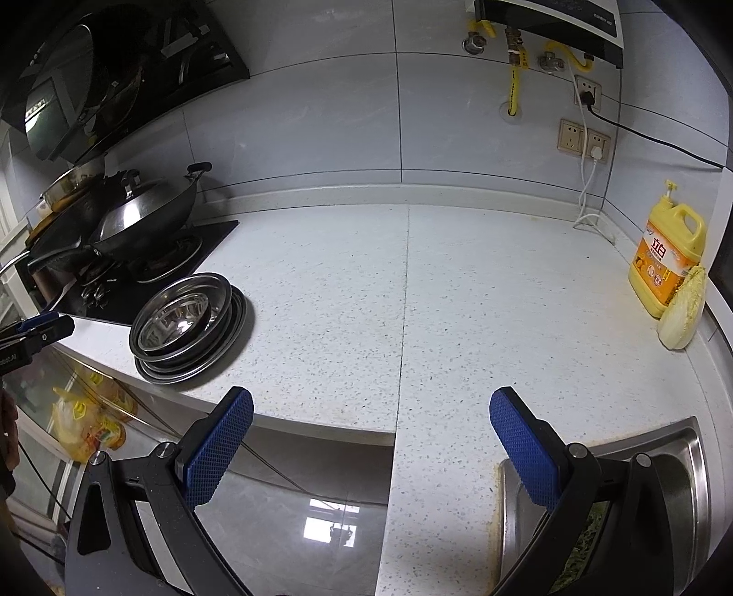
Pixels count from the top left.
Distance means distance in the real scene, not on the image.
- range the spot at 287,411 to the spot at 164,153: 33 in
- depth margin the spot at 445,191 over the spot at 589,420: 15 in
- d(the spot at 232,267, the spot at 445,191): 20 in
